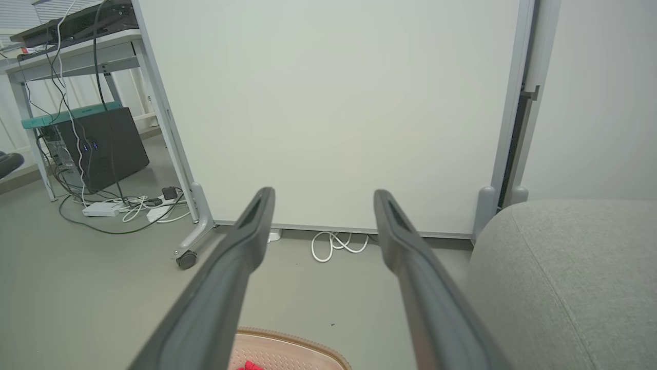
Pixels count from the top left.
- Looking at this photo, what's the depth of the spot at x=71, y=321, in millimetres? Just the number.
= 703
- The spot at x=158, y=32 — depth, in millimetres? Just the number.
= 705
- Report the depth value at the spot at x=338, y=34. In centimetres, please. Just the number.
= 60.4
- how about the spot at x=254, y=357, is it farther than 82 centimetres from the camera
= No
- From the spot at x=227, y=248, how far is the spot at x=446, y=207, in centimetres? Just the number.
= 76.8
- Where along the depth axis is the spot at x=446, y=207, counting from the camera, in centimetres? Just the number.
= 74.0
